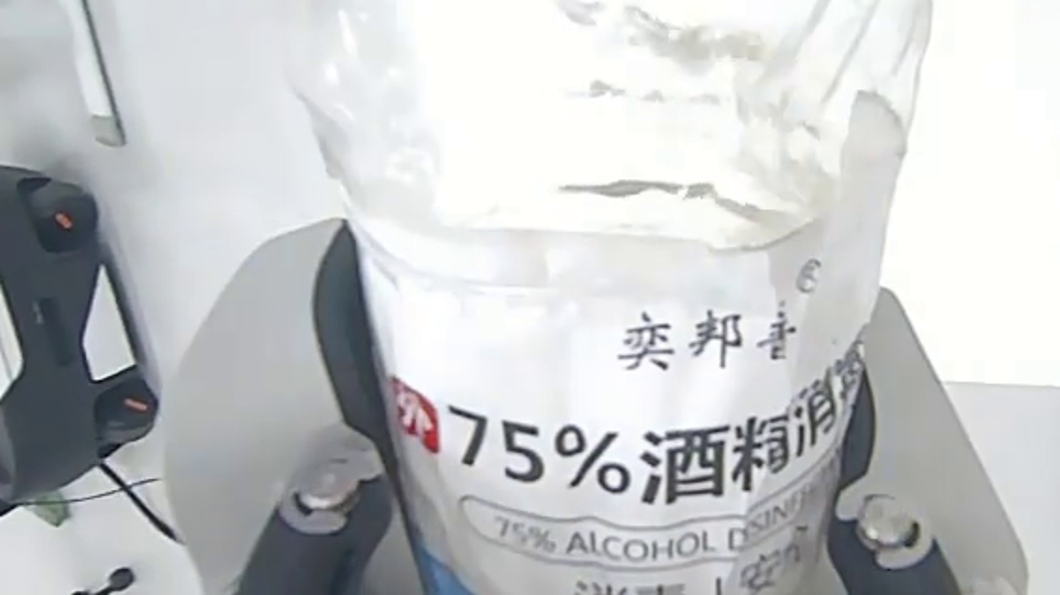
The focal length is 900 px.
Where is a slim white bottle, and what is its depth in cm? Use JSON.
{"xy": [609, 34], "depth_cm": 7.3}
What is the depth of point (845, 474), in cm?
10.4
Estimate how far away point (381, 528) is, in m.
0.091
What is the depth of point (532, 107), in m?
0.075
